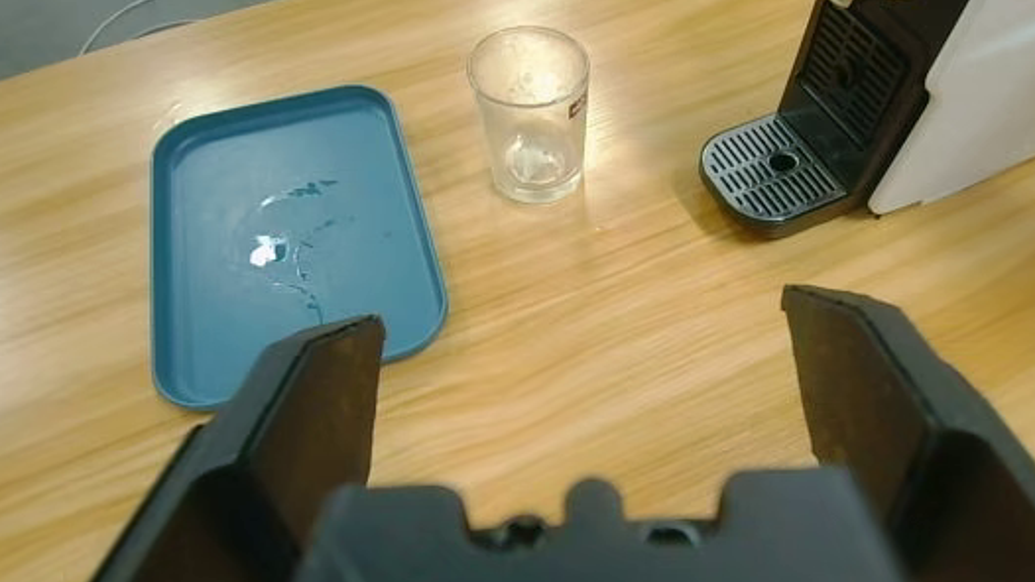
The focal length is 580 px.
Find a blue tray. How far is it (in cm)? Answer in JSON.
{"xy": [292, 227], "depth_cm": 39.2}
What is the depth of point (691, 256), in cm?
38.5
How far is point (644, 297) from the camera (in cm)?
37.1
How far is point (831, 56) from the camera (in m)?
0.34
